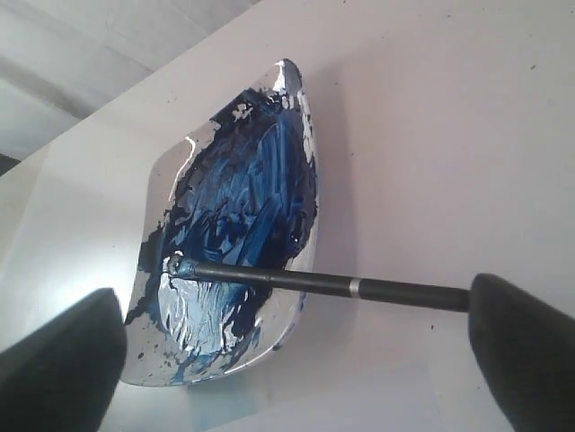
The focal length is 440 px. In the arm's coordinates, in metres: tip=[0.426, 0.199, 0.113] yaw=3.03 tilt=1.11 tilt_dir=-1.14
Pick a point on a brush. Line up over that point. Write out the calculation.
Brush: at (323, 283)
Where the gripper would land: (479, 372)
Offset right in the picture ≈ -0.050 m
Offset up in the picture ≈ 0.041 m
Picture right, in the arm's axes = (cos(yaw), sin(yaw)) = (cos(3.03), sin(3.03)) = (-0.994, 0.111)
Picture up, in the arm's axes = (-sin(yaw), cos(yaw)) = (-0.111, -0.994)
Move = offset right × picture right + offset up × picture up = -0.050 × (-0.994, 0.111) + 0.041 × (-0.111, -0.994) = (0.045, -0.046) m
Goal = tip + move = (0.426, 0.199) + (0.045, -0.046) = (0.471, 0.153) m
Distance to move = √(0.045² + (-0.046)²) = 0.064 m
Lined up already (within 0.02 m)? 0.064 ≥ 0.02, so no
